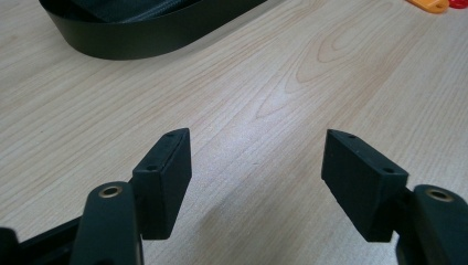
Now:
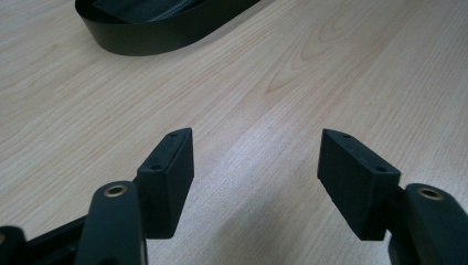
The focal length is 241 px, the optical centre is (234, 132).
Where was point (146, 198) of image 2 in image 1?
on the gripper
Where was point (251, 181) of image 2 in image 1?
[228, 234]
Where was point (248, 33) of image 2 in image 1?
[240, 44]
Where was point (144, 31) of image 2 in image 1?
[117, 33]
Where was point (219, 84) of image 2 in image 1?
[201, 103]
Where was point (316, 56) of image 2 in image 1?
[313, 79]
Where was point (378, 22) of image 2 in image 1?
[381, 45]
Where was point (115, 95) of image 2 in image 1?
[77, 106]
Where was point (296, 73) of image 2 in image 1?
[290, 97]
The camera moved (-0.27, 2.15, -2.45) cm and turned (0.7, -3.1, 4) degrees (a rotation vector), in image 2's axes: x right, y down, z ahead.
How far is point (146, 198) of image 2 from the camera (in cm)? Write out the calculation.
In image 1: it moves with the camera, so can't triangulate
Depth by eye: about 7.0 cm
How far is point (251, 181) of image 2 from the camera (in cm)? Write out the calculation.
In image 1: (228, 234)
Lens distortion: small
Without the rotation = (228, 234) rotated by (-0.7, 3.1, -4) degrees = (248, 237)
Disparity in y = 237 - 181 = 56 px
Pixels from centre = 237 - 132 = 105 px
Depth = (focal length * move down - pixels from centre * move ahead) / disparity = (241 * 2.15 - 105 * (-2.45)) / 56 = (518.15 - (-257.25)) / 56 = 775.4 / 56 = 13.8 cm
